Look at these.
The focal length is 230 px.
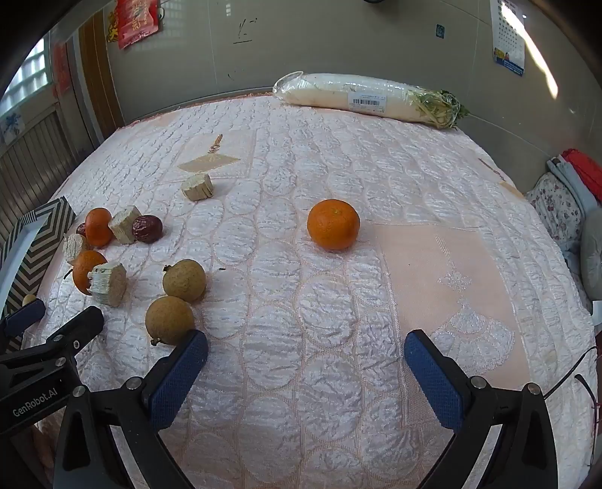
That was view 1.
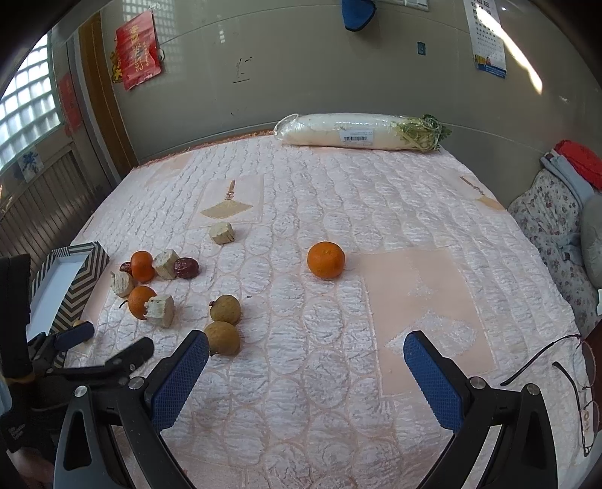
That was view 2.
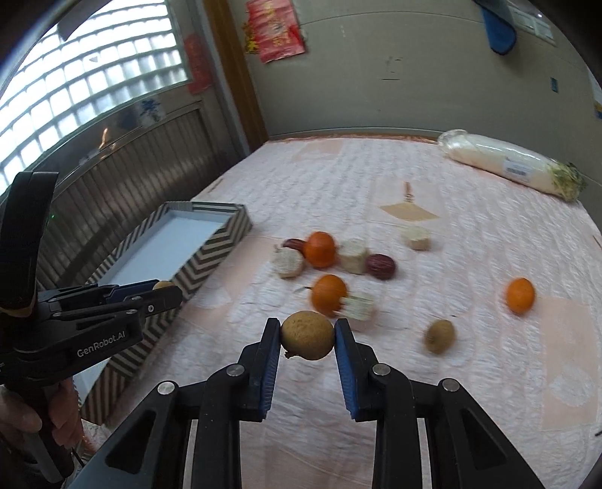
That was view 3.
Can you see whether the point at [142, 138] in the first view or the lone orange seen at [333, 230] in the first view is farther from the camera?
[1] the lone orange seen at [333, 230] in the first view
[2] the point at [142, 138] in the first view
2
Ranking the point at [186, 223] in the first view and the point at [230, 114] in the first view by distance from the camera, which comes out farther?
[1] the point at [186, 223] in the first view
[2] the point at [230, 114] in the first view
2
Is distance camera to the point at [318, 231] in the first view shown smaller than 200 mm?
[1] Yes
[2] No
1
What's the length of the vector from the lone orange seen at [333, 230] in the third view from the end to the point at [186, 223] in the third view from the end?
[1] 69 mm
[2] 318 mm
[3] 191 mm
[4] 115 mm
4
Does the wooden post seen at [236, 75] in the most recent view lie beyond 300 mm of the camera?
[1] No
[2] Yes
2
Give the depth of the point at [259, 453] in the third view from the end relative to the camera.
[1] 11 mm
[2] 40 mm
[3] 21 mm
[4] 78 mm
4
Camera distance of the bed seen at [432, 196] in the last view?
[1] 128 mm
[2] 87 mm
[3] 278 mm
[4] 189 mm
3
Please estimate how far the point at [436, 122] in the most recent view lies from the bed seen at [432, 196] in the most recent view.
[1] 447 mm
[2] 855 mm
1
